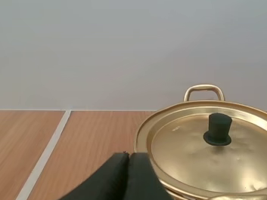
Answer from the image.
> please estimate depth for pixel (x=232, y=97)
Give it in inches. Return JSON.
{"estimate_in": 19.2}
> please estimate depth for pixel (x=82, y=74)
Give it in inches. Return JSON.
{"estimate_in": 19.6}
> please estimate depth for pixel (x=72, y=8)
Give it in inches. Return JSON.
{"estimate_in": 17.7}
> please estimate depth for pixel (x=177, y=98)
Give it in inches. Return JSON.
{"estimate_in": 19.6}
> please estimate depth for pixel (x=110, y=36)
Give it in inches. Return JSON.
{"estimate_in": 18.2}
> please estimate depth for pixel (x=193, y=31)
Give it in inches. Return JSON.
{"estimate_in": 17.6}
